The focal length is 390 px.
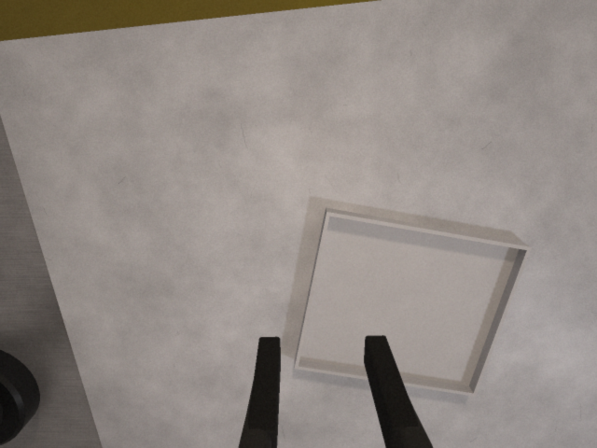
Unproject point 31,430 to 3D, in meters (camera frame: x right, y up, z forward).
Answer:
(-0.245, -0.189, 0.356)

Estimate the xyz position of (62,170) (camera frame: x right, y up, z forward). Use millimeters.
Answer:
(-172, 39, 283)

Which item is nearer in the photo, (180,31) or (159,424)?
(180,31)

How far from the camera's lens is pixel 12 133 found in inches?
10.86

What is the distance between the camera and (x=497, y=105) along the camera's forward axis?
0.884ft

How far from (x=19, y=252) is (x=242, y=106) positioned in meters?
0.211

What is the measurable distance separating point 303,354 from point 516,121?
0.240 m

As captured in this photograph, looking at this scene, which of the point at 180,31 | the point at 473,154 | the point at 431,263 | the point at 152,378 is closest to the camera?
the point at 180,31

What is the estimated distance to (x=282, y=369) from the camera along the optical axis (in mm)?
333

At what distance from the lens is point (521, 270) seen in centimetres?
29.2

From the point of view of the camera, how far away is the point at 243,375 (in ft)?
1.098

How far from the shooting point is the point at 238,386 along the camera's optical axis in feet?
1.109

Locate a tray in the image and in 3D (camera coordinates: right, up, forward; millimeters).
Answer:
(408, 300), at (87, -61, 310)

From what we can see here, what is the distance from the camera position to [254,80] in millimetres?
265

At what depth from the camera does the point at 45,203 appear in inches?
11.44

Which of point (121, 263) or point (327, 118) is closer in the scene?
point (327, 118)

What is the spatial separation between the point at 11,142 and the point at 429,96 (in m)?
0.297

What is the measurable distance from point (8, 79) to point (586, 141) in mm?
405
